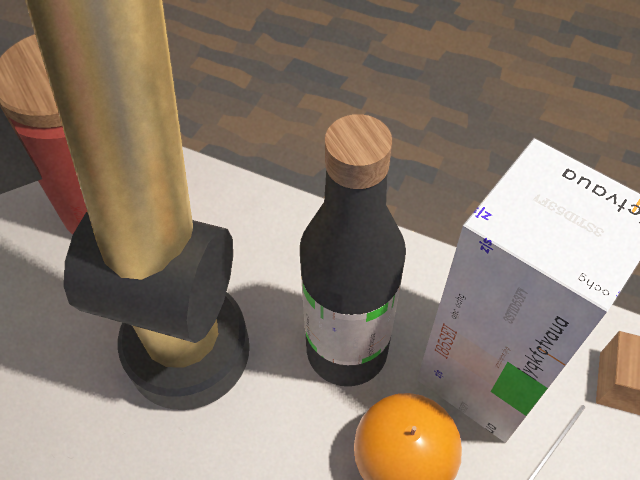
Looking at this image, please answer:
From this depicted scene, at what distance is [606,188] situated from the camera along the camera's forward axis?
12.80 inches

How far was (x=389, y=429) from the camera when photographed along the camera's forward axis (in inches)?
15.94

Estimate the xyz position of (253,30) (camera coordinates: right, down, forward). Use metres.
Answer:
(-0.186, -0.586, 1.900)

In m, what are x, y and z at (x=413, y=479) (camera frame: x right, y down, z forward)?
(0.055, 0.140, 0.396)

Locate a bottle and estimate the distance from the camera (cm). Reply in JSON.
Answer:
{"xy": [352, 257], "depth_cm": 34.9}

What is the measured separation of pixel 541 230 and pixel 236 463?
26.2 centimetres

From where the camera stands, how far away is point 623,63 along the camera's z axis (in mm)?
1813

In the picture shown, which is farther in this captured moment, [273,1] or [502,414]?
[273,1]

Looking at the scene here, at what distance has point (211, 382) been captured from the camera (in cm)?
45.1

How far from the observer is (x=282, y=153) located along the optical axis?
65.38 inches

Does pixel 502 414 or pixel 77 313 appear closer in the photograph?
pixel 502 414

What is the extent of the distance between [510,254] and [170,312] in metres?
0.178

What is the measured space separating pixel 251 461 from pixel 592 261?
0.265 meters

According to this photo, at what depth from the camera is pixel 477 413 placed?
45.5 centimetres

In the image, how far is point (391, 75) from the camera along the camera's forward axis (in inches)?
70.83

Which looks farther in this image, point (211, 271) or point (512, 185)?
point (211, 271)

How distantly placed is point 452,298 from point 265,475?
18.4 cm

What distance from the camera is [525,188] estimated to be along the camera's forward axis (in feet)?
1.069
